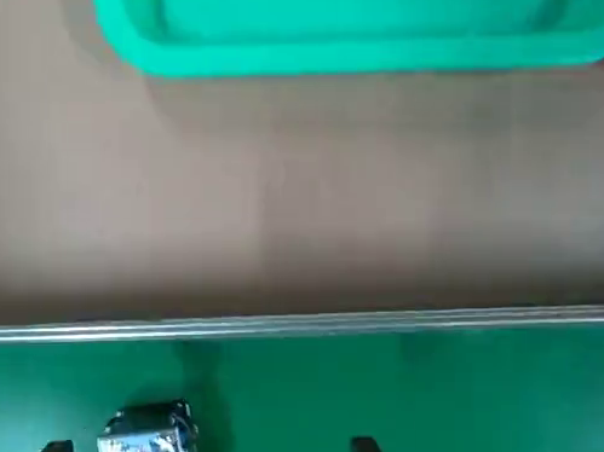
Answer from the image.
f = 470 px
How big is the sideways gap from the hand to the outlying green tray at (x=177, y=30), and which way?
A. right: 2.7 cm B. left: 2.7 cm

B.

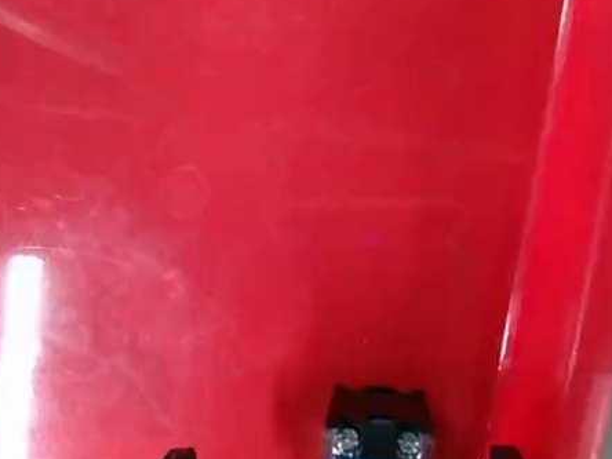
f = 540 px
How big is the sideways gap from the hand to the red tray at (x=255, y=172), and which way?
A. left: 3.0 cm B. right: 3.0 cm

A.

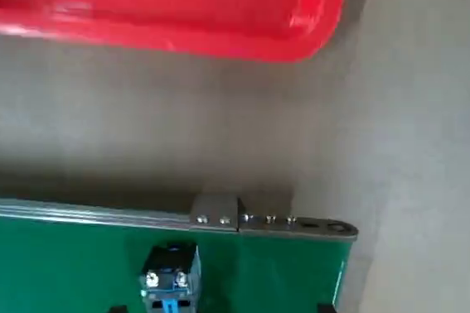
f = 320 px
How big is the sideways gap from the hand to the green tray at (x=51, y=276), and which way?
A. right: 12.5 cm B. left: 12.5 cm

B.

